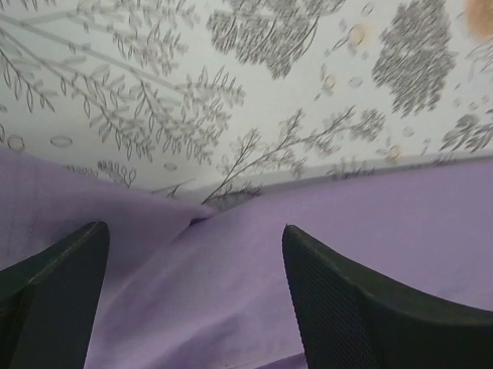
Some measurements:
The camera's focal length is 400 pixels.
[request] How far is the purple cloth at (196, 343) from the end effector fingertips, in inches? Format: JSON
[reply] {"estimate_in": 2.8}
